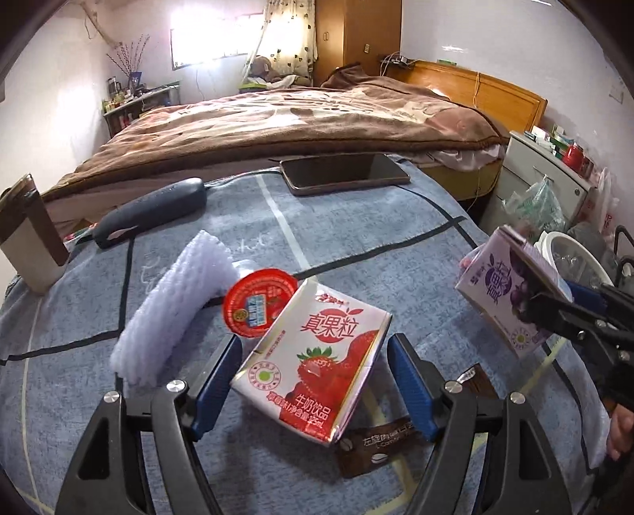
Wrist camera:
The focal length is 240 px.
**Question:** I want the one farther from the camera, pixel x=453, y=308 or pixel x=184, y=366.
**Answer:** pixel x=453, y=308

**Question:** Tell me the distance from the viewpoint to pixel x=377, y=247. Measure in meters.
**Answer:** 0.197

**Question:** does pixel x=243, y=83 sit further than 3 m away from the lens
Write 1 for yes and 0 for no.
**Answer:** 0

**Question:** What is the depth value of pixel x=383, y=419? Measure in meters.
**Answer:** 0.112

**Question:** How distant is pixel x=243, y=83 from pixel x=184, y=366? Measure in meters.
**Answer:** 2.587

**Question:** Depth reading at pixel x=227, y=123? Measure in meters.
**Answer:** 0.725

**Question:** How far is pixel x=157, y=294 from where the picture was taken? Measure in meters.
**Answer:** 0.121

